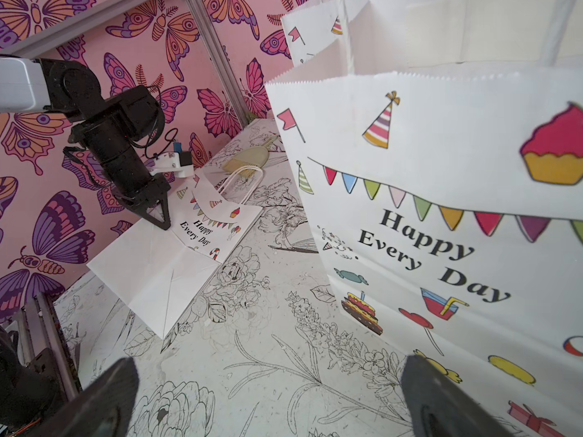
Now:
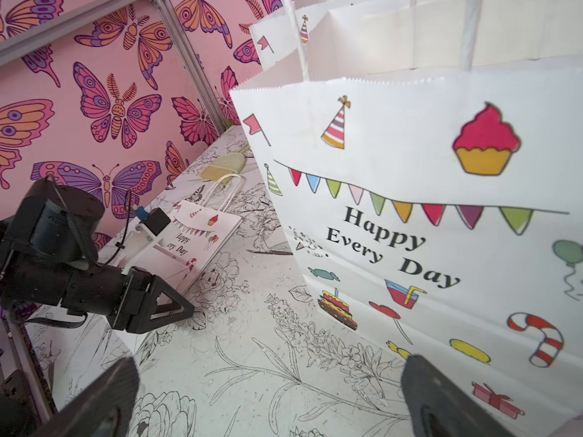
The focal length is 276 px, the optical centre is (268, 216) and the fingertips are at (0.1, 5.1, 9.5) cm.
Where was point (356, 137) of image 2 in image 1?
[403, 136]
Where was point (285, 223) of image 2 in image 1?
[313, 222]
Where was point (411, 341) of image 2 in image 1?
[443, 352]
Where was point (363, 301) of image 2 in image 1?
[392, 307]
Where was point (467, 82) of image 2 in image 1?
[547, 79]
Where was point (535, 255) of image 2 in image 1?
out of view
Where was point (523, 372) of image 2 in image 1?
[575, 398]
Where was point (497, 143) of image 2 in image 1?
[577, 149]
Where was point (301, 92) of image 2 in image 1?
[344, 87]
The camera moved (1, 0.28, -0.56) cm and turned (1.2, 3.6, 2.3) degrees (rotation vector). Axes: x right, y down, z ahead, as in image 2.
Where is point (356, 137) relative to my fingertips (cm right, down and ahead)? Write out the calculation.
In image 1: (403, 136)
Lens distortion: small
Without the rotation = (403, 136) rotated by (-1.2, -3.6, -2.3) degrees = (378, 140)
Shift in x = 378 - 356 = 22 px
Pixels from centre = 378 - 268 = 110 px
Depth = (focal length × move right - pixels from centre × move ahead) / shift = (276 × 1 - 110 × (-0.56)) / 22 = (276 - (-61.6)) / 22 = 337.6 / 22 = 15.3 cm
Right of the camera ≈ 4.9 cm
Down from the camera ≈ -4.1 cm
Offset = (right, down, depth) - fingertips = (4.9, -4.1, 15.3) - (0.1, 5.1, 9.5) = (4.8, -9.2, 5.8) cm
Between the fingers? no
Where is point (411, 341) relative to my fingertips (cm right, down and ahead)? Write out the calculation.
In image 1: (443, 352)
Lens distortion: small
Without the rotation = (443, 352) rotated by (-1.2, -3.6, -2.3) degrees = (426, 347)
Shift in x = 426 - 411 = 15 px
Pixels from centre = 426 - 268 = 158 px
Depth = (focal length × move right - pixels from centre × move ahead) / shift = (276 × 1 - 158 × (-0.56)) / 15 = (276 - (-88.48)) / 15 = 364.48 / 15 = 24.3 cm
Right of the camera ≈ 12.7 cm
Down from the camera ≈ 10.2 cm
Offset = (right, down, depth) - fingertips = (12.7, 10.2, 24.3) - (0.1, 5.1, 9.5) = (12.6, 5.1, 14.8) cm
Between the fingers? no
